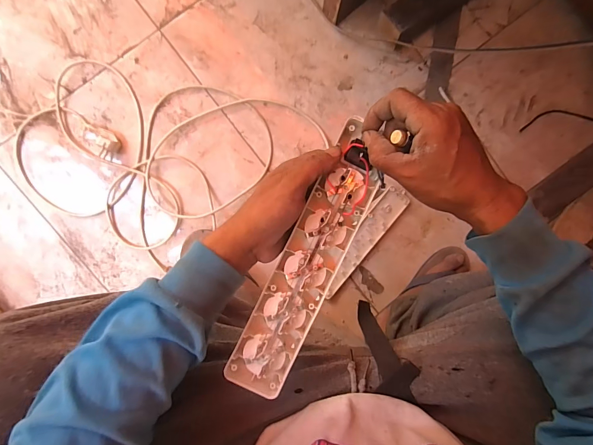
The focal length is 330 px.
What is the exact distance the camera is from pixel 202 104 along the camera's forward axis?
2.258ft

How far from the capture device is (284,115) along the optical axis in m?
0.69

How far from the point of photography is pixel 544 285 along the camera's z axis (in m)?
0.24

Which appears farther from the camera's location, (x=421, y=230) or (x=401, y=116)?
(x=421, y=230)

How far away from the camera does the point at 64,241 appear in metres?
0.70

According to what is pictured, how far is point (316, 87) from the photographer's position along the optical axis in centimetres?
68.7

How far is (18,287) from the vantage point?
28.00 inches

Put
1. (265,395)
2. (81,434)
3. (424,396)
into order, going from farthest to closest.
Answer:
(424,396)
(265,395)
(81,434)

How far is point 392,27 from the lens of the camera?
60.9 cm

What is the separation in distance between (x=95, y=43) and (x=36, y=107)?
0.17 meters

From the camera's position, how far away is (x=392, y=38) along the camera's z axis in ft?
2.08

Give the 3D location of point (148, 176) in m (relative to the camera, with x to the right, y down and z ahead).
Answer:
(-0.288, -0.090, 0.687)

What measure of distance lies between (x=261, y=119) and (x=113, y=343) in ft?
1.73

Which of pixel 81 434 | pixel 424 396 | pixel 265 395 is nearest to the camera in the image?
pixel 81 434

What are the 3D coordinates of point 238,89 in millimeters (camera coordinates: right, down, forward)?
(-114, -268, 685)

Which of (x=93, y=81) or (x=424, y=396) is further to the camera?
(x=93, y=81)

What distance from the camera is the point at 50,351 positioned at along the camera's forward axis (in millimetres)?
298

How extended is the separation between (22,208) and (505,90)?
1027mm

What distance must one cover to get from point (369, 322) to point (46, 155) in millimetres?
688

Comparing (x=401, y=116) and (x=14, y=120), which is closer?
(x=401, y=116)

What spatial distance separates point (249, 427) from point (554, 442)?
291mm

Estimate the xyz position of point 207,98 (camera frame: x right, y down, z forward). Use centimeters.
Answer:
(-17.4, -24.9, 68.8)

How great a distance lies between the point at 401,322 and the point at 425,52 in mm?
555
